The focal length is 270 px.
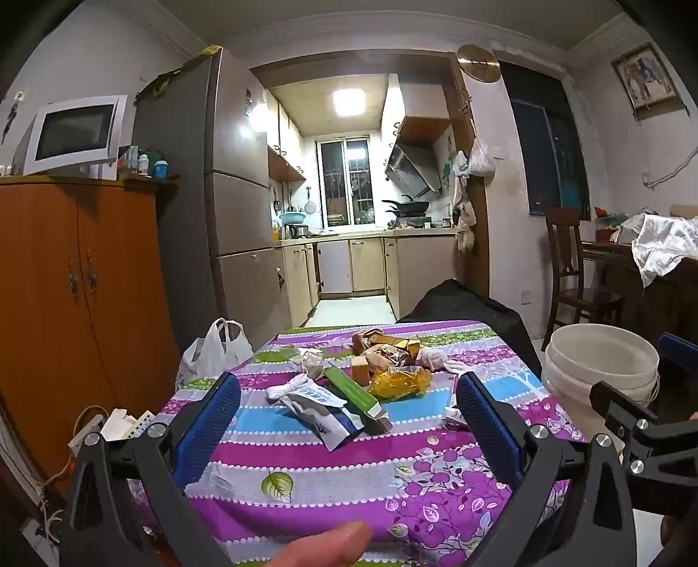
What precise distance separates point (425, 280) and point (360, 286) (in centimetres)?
166.2

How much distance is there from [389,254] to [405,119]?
118.4cm

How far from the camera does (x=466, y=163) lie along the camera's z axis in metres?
1.451

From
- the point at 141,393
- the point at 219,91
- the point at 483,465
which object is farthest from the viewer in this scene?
the point at 219,91

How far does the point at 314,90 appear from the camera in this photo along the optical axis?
2.103 m

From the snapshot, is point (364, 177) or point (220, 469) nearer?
point (220, 469)

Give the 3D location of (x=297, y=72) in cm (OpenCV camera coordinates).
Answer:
(-37.2, -164.5, 143.0)

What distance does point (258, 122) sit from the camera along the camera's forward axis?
48.15 inches

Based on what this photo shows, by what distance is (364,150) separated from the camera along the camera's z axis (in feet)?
11.698

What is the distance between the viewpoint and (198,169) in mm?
878

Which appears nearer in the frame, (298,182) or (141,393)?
(141,393)

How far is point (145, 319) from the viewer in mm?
796

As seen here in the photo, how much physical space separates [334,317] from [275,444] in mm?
2432

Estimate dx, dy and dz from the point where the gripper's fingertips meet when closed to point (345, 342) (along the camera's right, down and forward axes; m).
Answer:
(-0.006, 0.077, 0.515)

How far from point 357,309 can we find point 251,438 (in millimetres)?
2642

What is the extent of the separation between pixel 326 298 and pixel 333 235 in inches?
32.93

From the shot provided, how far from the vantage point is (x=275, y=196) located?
336.2 cm

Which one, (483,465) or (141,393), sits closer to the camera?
(483,465)

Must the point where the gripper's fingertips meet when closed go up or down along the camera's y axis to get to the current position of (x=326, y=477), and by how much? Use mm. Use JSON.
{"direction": "down", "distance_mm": 170}

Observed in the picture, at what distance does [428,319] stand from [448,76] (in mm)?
1753

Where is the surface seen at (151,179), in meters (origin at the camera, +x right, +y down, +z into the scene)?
(-0.752, -0.445, 0.742)

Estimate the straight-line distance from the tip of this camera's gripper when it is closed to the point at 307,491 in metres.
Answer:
0.208

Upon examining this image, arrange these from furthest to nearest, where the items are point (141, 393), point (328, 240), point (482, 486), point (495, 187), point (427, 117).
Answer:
1. point (328, 240)
2. point (427, 117)
3. point (495, 187)
4. point (141, 393)
5. point (482, 486)

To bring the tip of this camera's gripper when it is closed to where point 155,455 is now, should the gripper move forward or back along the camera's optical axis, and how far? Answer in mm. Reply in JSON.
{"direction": "back", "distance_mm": 81}

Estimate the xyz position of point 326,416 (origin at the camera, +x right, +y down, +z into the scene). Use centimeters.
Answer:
(-2.9, 16.0, 32.9)

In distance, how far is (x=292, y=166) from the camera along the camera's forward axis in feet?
9.332

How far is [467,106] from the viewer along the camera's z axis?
1312 mm
